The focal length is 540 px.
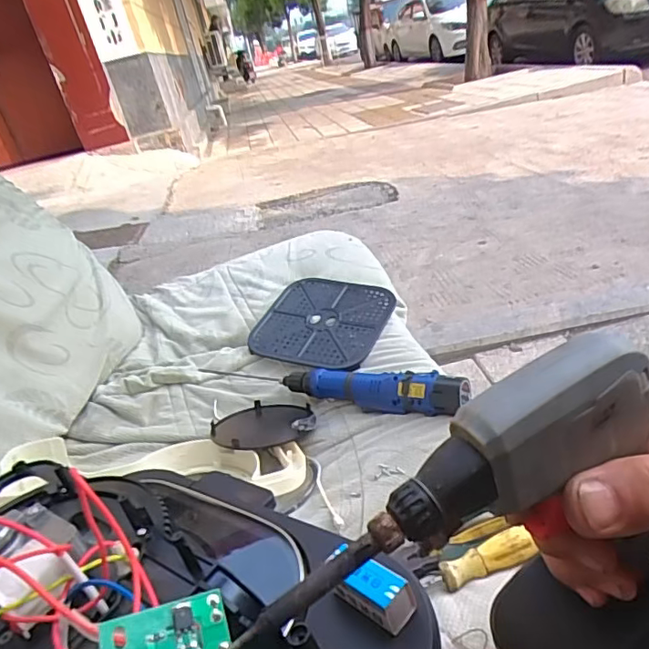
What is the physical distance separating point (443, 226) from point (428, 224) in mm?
62

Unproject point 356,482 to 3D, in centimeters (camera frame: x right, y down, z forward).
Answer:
(3.8, 18.8, 63.8)

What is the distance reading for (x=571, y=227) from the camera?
2056 mm

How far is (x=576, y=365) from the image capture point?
0.667 feet

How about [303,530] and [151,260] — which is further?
[151,260]

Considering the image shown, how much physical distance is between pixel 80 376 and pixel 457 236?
1.651 m

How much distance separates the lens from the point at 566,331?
1.420 m

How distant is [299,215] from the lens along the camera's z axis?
2623 mm

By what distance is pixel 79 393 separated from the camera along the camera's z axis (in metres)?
0.824

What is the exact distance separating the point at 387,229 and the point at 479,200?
0.491m

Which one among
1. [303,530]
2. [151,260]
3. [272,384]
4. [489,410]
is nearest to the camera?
[489,410]

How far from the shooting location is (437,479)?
0.190m

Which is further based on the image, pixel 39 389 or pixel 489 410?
pixel 39 389

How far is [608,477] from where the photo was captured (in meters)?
0.207

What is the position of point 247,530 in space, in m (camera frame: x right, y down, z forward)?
(-0.053, 0.142, 0.370)

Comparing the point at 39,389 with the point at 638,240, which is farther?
the point at 638,240

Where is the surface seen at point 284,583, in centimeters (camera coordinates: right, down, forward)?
(-2.4, 16.0, 33.1)

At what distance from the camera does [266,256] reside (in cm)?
108.0

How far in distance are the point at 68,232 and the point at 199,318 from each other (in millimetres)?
289

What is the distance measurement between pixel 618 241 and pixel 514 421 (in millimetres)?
1966

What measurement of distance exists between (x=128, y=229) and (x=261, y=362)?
6.736 ft

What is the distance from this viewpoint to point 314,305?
94.6 cm

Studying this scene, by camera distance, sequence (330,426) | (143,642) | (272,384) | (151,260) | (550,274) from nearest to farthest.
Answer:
1. (143,642)
2. (330,426)
3. (272,384)
4. (550,274)
5. (151,260)
